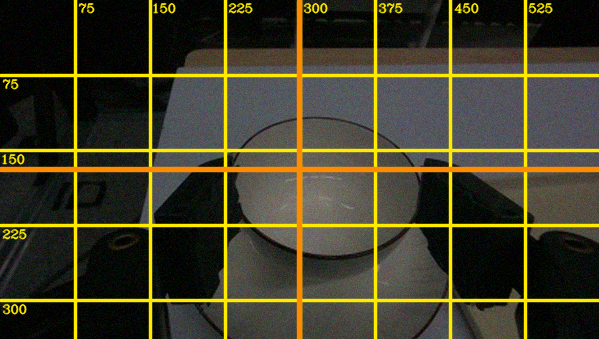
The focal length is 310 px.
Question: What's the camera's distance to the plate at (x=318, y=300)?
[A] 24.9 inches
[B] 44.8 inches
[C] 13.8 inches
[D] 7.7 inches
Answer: D

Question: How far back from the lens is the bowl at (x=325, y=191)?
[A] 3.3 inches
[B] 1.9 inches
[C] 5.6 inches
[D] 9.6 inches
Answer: D

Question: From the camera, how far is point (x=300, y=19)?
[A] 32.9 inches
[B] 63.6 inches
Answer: B

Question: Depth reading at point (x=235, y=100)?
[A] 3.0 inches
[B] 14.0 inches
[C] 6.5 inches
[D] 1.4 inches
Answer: B

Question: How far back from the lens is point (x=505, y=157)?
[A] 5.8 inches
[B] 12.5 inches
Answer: B

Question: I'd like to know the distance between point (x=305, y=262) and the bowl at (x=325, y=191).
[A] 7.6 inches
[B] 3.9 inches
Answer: B

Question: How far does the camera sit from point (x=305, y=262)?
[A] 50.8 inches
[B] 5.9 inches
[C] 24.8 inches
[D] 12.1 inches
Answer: B

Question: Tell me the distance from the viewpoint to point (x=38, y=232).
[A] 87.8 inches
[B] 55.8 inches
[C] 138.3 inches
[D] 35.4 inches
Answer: D

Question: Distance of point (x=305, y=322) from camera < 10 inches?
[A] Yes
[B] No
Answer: A

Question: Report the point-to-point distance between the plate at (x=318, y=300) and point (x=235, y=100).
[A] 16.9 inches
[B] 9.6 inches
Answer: B

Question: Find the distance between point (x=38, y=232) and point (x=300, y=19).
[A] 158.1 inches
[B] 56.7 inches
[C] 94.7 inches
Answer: B

